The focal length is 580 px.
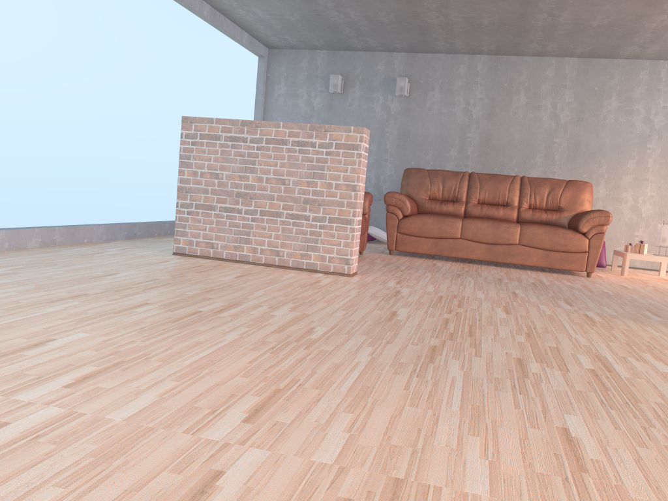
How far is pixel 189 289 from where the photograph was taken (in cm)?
311

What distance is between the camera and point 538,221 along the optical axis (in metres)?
6.14

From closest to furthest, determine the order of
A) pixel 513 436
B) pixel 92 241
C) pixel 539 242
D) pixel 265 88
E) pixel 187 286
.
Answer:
pixel 513 436 → pixel 187 286 → pixel 92 241 → pixel 539 242 → pixel 265 88

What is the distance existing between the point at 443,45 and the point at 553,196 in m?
2.29

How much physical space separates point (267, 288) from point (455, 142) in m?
4.77

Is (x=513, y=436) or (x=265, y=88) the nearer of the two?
(x=513, y=436)

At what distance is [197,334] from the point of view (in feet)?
7.26

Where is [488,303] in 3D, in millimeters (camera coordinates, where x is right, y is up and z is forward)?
(939, -324, 3521)

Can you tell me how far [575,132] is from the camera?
706 centimetres

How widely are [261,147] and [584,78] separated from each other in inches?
185

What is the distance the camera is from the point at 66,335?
2.04m

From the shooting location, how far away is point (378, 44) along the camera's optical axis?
7221 millimetres

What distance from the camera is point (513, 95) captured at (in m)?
7.21

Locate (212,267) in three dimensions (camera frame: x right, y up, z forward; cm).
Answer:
(-84, -12, 400)

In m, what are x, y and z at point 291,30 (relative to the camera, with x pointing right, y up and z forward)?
(-0.50, 2.64, 6.92)

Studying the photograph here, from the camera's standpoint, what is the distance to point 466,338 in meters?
2.55

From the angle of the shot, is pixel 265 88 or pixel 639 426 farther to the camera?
pixel 265 88

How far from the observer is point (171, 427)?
4.47 feet

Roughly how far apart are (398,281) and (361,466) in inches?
114

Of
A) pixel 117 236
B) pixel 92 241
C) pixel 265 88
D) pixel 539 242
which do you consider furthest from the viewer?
pixel 265 88

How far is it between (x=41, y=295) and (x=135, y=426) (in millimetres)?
1576

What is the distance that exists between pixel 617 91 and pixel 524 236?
2.67 m

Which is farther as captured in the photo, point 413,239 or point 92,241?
point 413,239
